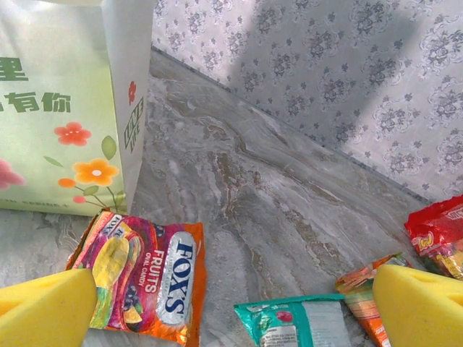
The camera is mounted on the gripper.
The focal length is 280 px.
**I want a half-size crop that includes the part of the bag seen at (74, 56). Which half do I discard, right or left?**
Right.

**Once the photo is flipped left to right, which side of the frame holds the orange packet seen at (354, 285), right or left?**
Left.

